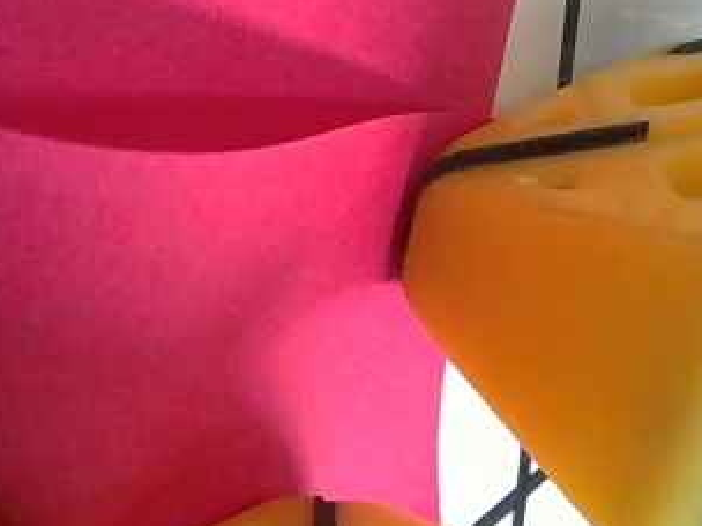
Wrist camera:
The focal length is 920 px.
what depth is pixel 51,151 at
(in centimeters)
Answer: ~6.0 cm.
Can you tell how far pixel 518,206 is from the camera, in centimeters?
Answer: ~8.2 cm.
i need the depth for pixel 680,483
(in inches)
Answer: ~3.0 in.
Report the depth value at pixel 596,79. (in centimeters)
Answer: ~10.5 cm.
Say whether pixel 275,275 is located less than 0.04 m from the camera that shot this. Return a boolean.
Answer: False
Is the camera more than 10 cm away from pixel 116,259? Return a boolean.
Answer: False
